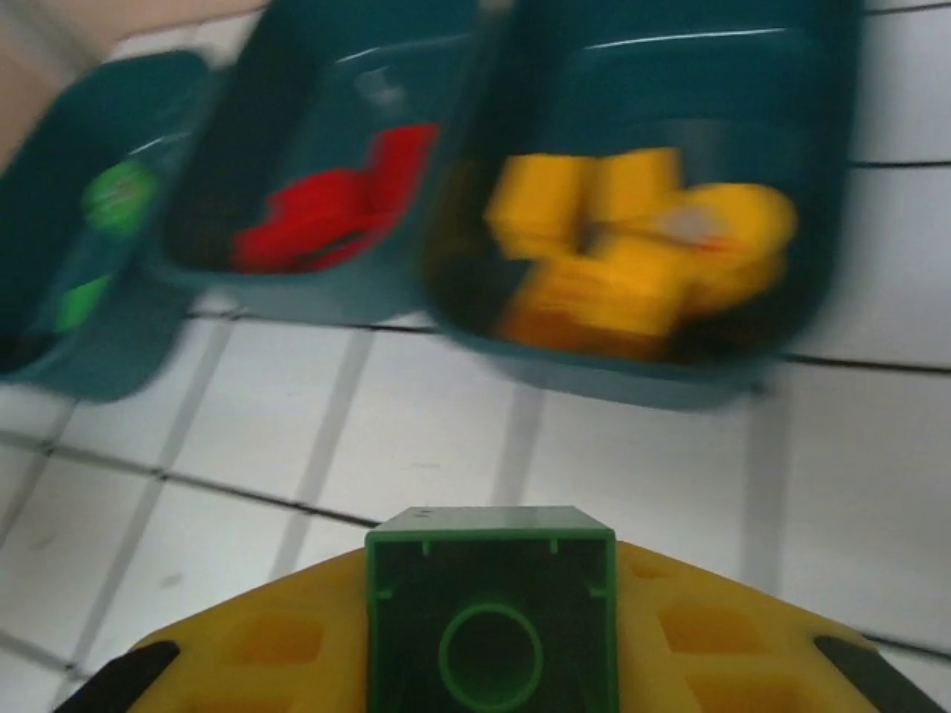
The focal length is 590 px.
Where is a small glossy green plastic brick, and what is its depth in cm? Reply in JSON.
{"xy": [491, 600], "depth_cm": 7.5}
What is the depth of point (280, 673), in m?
0.058
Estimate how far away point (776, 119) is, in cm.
28.4
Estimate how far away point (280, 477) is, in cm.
29.6
